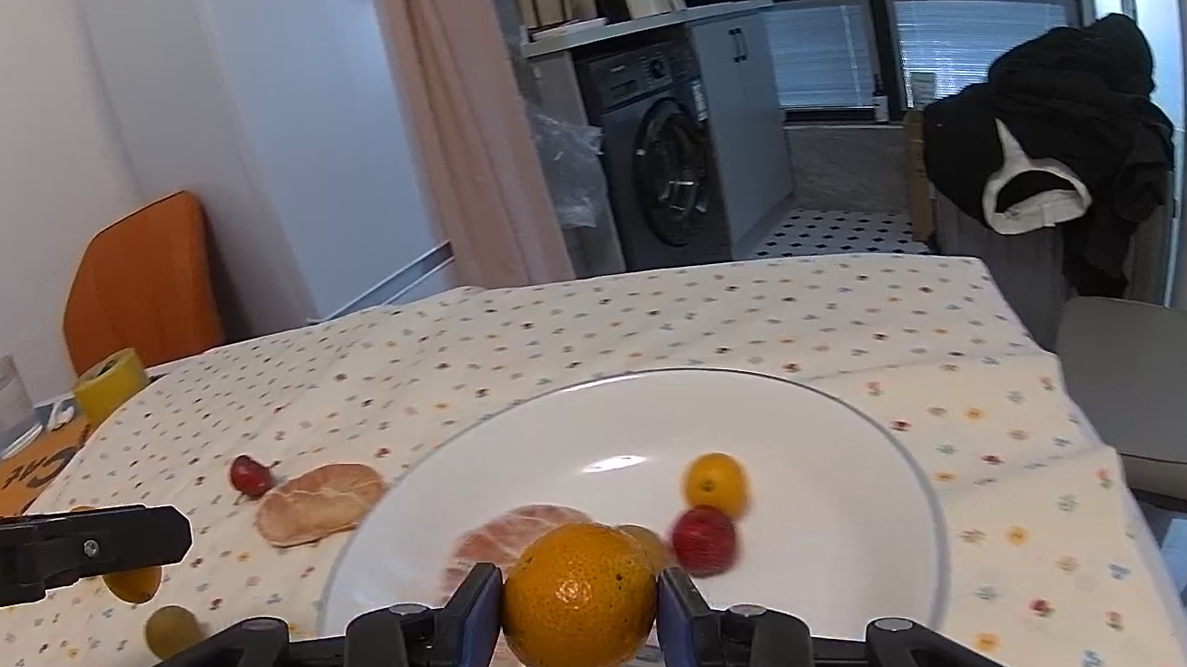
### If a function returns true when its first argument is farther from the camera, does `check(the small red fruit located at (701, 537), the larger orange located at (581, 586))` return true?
Yes.

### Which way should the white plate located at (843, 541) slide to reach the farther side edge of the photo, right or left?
Left.

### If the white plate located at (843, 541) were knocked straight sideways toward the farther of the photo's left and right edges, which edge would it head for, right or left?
Left.

